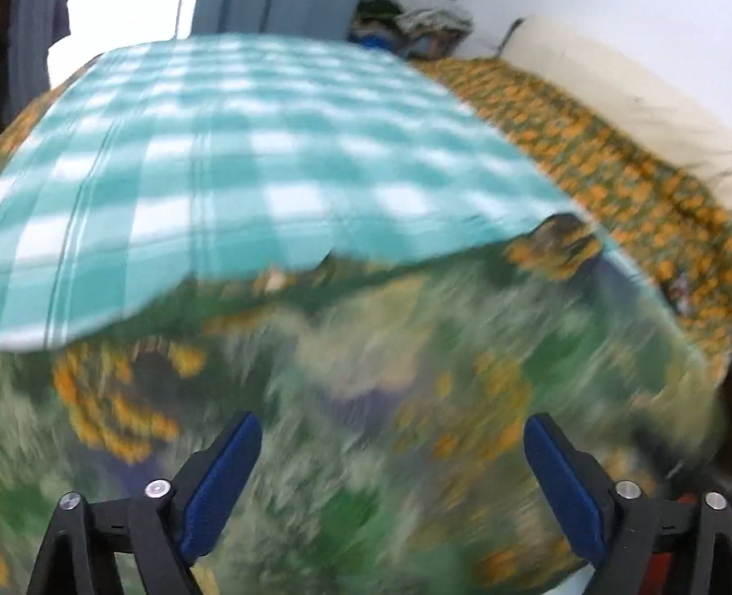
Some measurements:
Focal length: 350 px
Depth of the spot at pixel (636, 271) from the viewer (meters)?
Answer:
It's about 0.616 m away.
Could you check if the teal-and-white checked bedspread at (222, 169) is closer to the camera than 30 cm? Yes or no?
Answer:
no
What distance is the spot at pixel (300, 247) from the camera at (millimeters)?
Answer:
Maybe 385 mm.
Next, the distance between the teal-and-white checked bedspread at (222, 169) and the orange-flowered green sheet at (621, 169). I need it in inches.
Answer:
Roughly 41.4 in in a straight line.
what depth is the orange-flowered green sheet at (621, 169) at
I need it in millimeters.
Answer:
Looks like 796 mm.
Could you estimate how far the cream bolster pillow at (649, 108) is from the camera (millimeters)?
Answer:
The cream bolster pillow at (649, 108) sits about 804 mm away.
